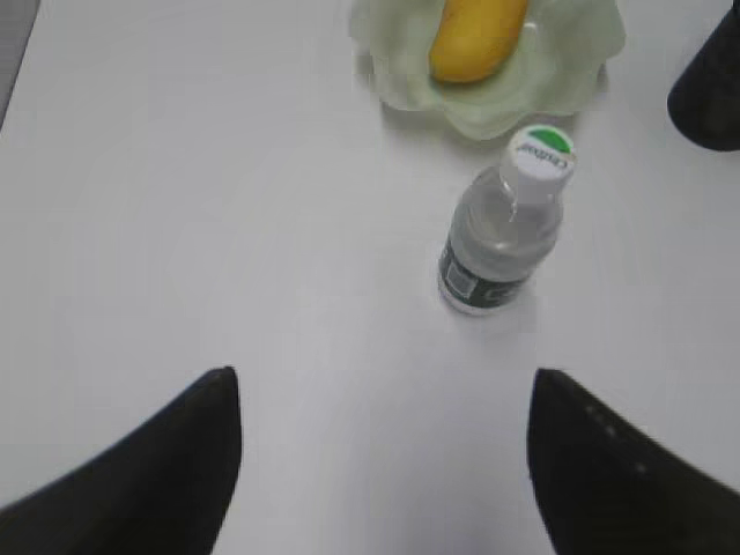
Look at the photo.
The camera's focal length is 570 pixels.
Query: depth of point (498, 309)
Say it as you would aloud.
Result: Forty centimetres
Query: Checking: how far is point (316, 20) from my camera right now? Say it as you would aloud.
Result: Fifty-one centimetres
Query: how far is point (661, 372) from point (498, 309) in real life
Say it as you would aloud.
Result: Twelve centimetres
Query: If I'm looking through this camera, how far away is point (217, 353)? Say it as you would aloud.
Result: Forty centimetres
Query: Say which is more distant from the camera: point (140, 520) or point (661, 372).
Result: Point (661, 372)
Query: Could you tell me how far apart point (217, 448) and point (140, 520) really are? Say it as you would aloud.
Result: Three centimetres
Query: Distance of point (217, 353) relative to point (215, 502)? Say it as you would aloud.
Result: Thirty centimetres
Query: How far from the camera would you say point (217, 448) is? Say it as you would aloud.
Result: Ten centimetres
